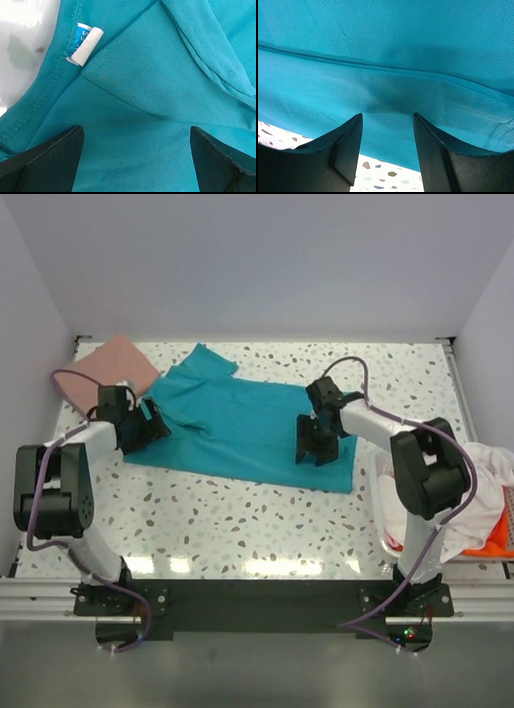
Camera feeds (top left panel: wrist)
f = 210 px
Question: Where does the small white label at <84, 44> sit, left or right, with respect to the gripper?
Answer: Measured against the claw, the small white label at <84, 44> lies left.

Question: Distance the end effector must still advance to draw level with the small white label at <84, 44>? Answer in centimetres.
Answer: In the pointing direction, the distance still to close between the jaws and the small white label at <84, 44> is 3.2 cm.

